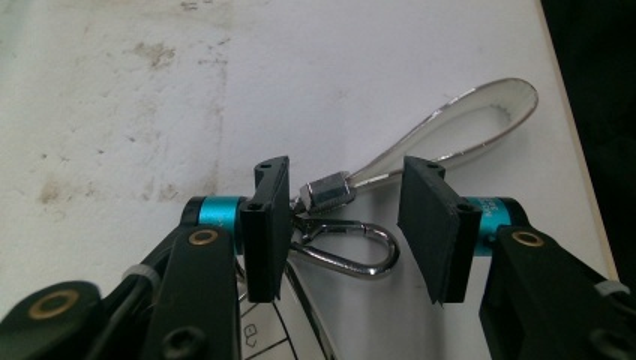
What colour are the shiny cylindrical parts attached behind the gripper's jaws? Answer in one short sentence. They are bright blue.
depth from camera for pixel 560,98 13.2 centimeters.
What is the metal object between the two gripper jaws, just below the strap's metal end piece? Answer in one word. Clip
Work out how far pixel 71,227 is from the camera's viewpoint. 12.9 centimeters.
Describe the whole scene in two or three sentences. A black gripper with two open jaws is positioned over a white, somewhat stained surface. Between and beyond the jaws lies a keychain with a looped strap and a shiny metal clip, and a pale item with dark lines is partly hidden near the left jaw. A dark area is visible past the edge of the surface on the right.
